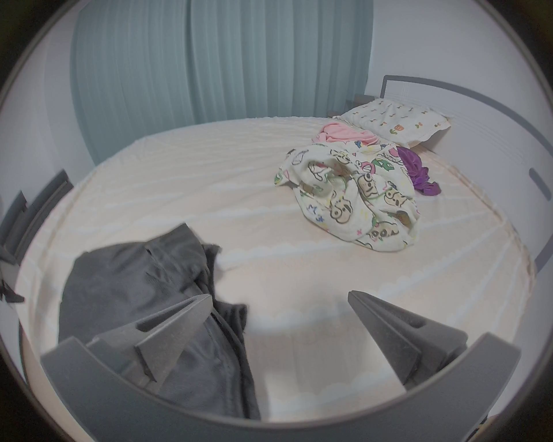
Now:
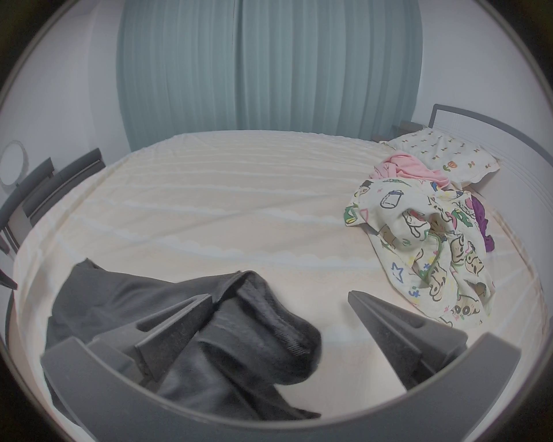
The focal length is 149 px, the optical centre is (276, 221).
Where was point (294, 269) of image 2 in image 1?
[230, 217]
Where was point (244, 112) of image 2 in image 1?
[200, 106]
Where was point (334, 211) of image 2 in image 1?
[267, 178]
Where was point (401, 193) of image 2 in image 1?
[306, 151]
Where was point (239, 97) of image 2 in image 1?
[194, 93]
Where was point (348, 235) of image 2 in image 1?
[275, 192]
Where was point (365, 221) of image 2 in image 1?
[288, 179]
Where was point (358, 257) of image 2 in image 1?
[280, 204]
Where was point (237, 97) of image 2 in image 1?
[191, 93]
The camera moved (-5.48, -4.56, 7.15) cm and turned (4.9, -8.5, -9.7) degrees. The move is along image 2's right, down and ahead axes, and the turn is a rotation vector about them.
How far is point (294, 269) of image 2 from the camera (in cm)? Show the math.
Same point in image 1: (230, 217)
Lens distortion: small
Without the rotation = (230, 217) rotated by (-4.9, 8.5, 9.7) degrees = (253, 224)
Parallax in y = 224 - 269 = -45 px
Pixels from centre = 224 - 221 = 3 px
Depth = (focal length × move down - pixels from centre × move ahead) / parallax = (149 × (-4.56) - 3 × 7.15) / (-45) = (-679.44 - 21.45) / (-45) = -700.89 / (-45) = 15.6 cm
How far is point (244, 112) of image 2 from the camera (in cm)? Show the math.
Same point in image 1: (200, 106)
Lens distortion: too large to triangulate
Depth ≈ 114.7 cm
